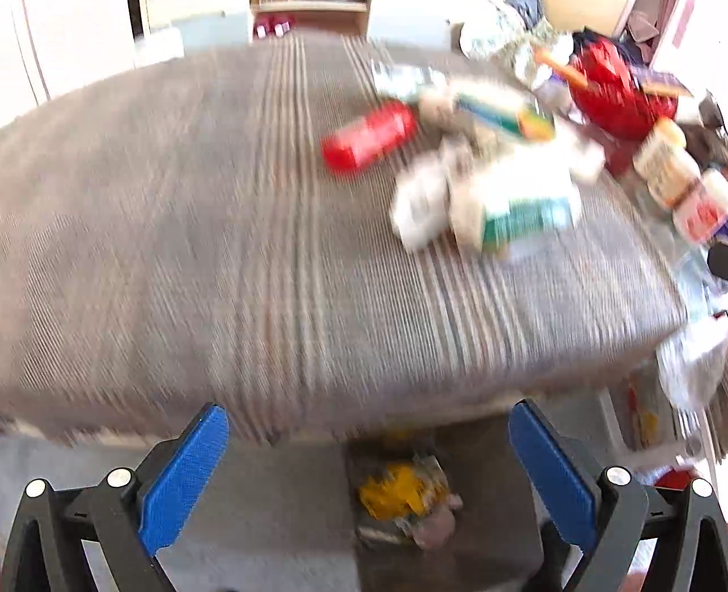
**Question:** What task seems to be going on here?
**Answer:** Possibly clearing the table into a bin

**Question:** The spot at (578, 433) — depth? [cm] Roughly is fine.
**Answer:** Roughly 55 cm.

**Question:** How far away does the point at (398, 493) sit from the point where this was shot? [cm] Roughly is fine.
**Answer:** 42 cm, roughly.

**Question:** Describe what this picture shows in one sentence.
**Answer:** A gripper with blue pads is held in front of a cloth-covered table with several items on it, with an open bin holding some rubbish on the floor below.

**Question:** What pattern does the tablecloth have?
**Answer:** It has pale stripes running across a greyish woven background.

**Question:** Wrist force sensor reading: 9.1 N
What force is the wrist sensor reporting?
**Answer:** 9.1 N

